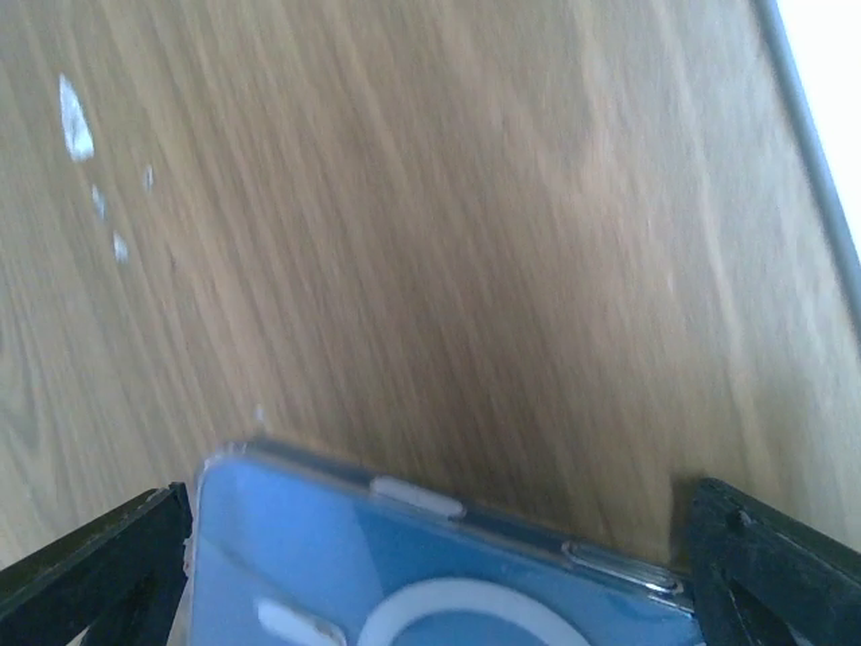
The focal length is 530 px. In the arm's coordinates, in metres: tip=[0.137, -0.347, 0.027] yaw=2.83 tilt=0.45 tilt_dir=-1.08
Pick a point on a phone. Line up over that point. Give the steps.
Phone: at (320, 552)
Where the gripper would land: (459, 479)
Offset right in the picture ≈ -0.032 m
Offset up in the picture ≈ -0.021 m
Picture right, in the arm's axes = (cos(yaw), sin(yaw)) = (cos(2.83), sin(2.83)) = (-0.952, 0.307)
Picture up, in the arm's axes = (-sin(yaw), cos(yaw)) = (-0.307, -0.952)
Move = offset right × picture right + offset up × picture up = -0.032 × (-0.952, 0.307) + (-0.021) × (-0.307, -0.952) = (0.037, 0.010) m
Goal = tip + move = (0.137, -0.347) + (0.037, 0.010) = (0.174, -0.337) m
Length of the move = √(0.037² + 0.010²) = 0.038 m
Lined up before the move (within 0.02 m)? 0.038 ≥ 0.02, so no
